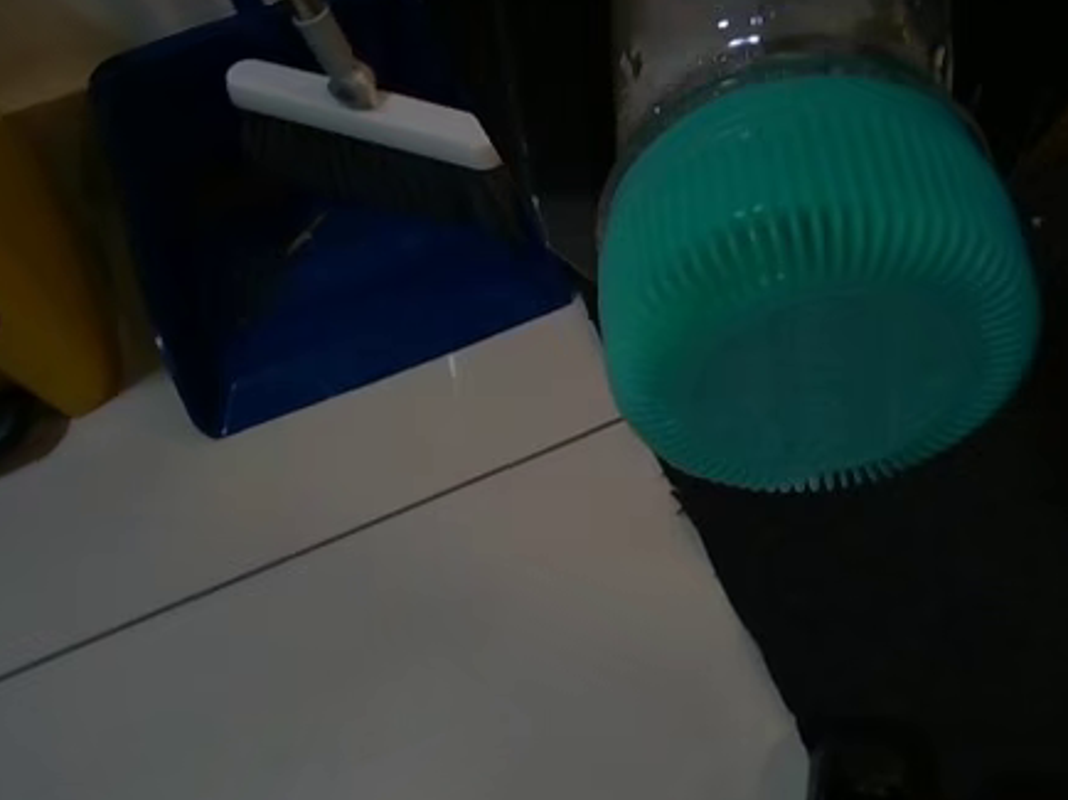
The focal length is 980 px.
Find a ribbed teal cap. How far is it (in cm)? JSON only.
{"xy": [823, 304], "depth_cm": 6.1}
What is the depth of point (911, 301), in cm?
6.2
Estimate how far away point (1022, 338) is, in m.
0.066
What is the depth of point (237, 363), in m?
0.655
